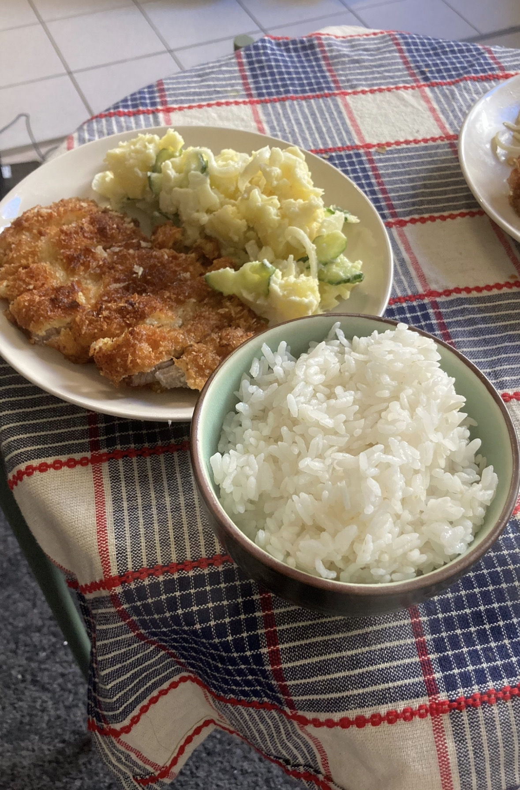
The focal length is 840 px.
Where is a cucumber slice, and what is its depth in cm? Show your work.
Position in the image: (242, 280)
Edge pixels: (207, 283), (271, 276)
Span in pixels = sqrt((271 - 207)^2 + (283 - 276)^2) = 64 px
Real span: about 3.2 cm
Distance from the camera = focal length * real span / span in pixels = 840 * 3.2 / 64 = 42.0 cm
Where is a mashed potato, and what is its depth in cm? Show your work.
Position in the image: (242, 219)
Edge pixels: (118, 145), (356, 283)
Span in pixels = sqrt((356 - 118)^2 + (283 - 145)^2) = 275 px
Real span: about 14.2 cm
Distance from the camera = focal length * real span / span in pixels = 840 * 14.2 / 275 = 43.4 cm
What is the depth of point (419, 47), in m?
0.603
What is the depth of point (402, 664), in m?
0.329
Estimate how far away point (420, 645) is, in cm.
33.3
